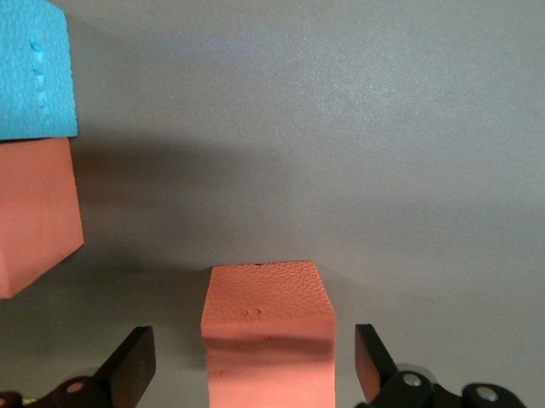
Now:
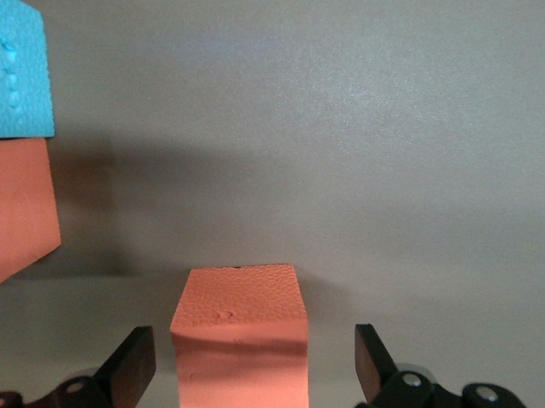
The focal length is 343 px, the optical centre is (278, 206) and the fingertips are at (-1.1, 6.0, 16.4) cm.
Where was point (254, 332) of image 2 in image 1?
[284, 329]
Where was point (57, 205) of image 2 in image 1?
[80, 205]
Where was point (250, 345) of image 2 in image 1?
[279, 342]
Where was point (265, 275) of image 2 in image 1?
[288, 272]
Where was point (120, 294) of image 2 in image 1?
[142, 292]
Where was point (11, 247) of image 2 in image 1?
[39, 246]
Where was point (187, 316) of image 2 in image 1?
[216, 314]
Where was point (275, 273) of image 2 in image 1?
[297, 270]
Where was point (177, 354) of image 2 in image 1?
[207, 351]
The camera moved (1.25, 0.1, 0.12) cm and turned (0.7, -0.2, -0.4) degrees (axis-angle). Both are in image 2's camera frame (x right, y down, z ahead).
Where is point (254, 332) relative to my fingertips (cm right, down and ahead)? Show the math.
Match in image 1: (284, 329)
Lens distortion: small
Without the rotation = (284, 329) rotated by (-0.7, 0.2, 0.4) degrees = (284, 334)
Disparity in x = 284 - 254 = 30 px
Pixels from centre = 284 - 278 = 6 px
Depth = (focal length * move right - pixels from centre * move ahead) / disparity = (343 * 1.25 - 6 * 0.12) / 30 = (428.75 - 0.72) / 30 = 428.03 / 30 = 14.3 cm
Right of the camera = (x - centre x) * depth / focal length = (254 - 278) * 14.3 / 343 = -1.0 cm
Down from the camera = (y - centre y) * depth / focal length = (332 - 206) * 14.3 / 343 = 5.3 cm
Offset = (right, down, depth) - fingertips = (-1.0, 5.3, 14.3) - (-1.1, 6.0, 16.4) = (0.1, -0.7, -2.1) cm
Between the fingers? yes
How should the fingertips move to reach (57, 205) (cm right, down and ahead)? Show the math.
Match in image 1: (80, 205)
Lens distortion: small
Without the rotation = (80, 205) rotated by (-0.7, 0.2, 0.4) degrees = (82, 208)
Disparity in x = 82 - 57 = 25 px
Pixels from centre = 82 - 278 = -196 px
Depth = (focal length * move right - pixels from centre * move ahead) / disparity = (343 * 1.25 - (-196) * 0.12) / 25 = (428.75 - (-23.52)) / 25 = 452.27 / 25 = 18.1 cm
Right of the camera = (x - centre x) * depth / focal length = (57 - 278) * 18.1 / 343 = -11.7 cm
Down from the camera = (y - centre y) * depth / focal length = (205 - 206) * 18.1 / 343 = -0.1 cm
Offset = (right, down, depth) - fingertips = (-11.7, -0.1, 18.1) - (-1.1, 6.0, 16.4) = (-10.6, -6.1, 1.7) cm
Between the fingers? no
